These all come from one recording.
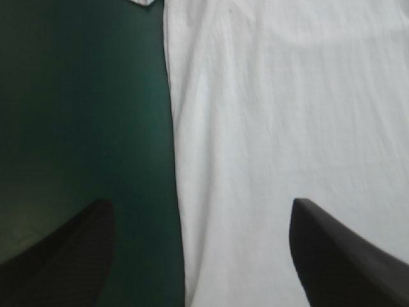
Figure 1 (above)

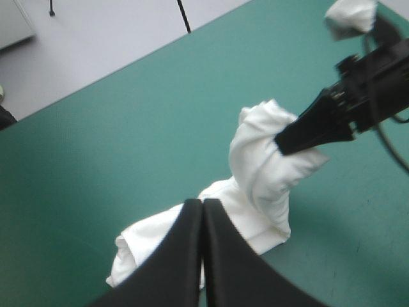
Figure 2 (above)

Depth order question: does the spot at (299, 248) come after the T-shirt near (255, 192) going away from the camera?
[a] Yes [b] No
[a] Yes

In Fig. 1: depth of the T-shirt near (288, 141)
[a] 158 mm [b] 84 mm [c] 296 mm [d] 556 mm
[c] 296 mm

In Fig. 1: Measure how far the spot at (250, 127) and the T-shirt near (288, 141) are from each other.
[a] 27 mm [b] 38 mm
[b] 38 mm

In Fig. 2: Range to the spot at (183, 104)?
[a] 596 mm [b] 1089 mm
[a] 596 mm

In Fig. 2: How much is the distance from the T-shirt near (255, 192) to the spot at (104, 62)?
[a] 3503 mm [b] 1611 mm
[b] 1611 mm

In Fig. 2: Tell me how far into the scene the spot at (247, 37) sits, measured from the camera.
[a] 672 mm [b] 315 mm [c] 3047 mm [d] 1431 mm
[a] 672 mm

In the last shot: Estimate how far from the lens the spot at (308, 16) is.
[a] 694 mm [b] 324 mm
[a] 694 mm

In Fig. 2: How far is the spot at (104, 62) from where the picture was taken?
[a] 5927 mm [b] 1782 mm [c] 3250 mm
[b] 1782 mm

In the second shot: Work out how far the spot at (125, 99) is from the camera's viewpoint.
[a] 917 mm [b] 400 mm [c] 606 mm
[c] 606 mm

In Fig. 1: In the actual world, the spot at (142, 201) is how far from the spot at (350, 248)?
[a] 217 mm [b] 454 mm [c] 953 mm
[a] 217 mm

